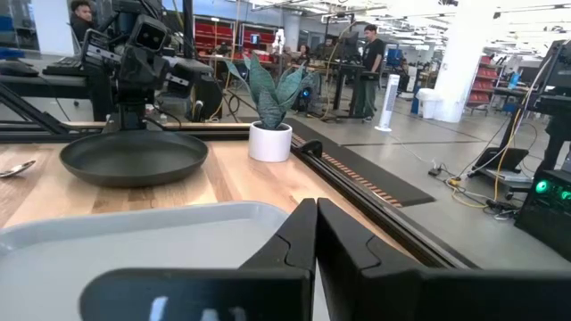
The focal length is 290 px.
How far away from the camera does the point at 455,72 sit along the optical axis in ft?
15.98

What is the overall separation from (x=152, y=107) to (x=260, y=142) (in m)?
0.30

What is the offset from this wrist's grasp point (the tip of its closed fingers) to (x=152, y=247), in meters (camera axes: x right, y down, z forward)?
(-0.173, 0.079, 0.232)

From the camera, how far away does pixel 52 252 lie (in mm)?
313

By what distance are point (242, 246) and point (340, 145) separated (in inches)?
146.59

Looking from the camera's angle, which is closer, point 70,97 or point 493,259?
point 70,97

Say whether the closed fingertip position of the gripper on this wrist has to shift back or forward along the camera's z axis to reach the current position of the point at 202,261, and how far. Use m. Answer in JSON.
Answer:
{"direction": "forward", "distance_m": 0.220}

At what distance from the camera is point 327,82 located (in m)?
4.99

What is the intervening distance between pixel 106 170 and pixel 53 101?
0.72 m

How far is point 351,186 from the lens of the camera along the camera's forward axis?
1.757ft

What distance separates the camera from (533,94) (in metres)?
2.42

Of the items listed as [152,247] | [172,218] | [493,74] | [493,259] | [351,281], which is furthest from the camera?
[493,74]

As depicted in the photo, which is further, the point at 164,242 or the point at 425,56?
the point at 425,56

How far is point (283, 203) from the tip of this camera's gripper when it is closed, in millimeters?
374

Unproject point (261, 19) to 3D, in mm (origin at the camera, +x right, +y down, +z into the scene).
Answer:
(-470, -2435, 4849)

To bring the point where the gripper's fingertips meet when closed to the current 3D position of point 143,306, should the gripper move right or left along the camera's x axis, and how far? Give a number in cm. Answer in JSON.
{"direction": "left", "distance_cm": 2.9}

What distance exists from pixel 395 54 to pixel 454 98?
1.34 m

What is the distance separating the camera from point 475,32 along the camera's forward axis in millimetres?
4610

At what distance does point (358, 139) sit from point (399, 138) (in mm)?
727

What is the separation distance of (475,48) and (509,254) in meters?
3.90

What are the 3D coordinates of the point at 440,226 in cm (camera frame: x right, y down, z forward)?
(120.7, 49.5, 232.2)

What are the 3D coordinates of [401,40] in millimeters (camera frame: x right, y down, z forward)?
(2077, -2300, 5364)

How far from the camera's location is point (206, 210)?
405mm

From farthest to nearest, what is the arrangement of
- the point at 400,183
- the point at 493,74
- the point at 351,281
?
the point at 493,74 → the point at 400,183 → the point at 351,281

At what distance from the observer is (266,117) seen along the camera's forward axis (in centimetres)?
64.5

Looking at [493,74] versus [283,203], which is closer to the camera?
[283,203]

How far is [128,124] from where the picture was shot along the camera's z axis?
0.65 m
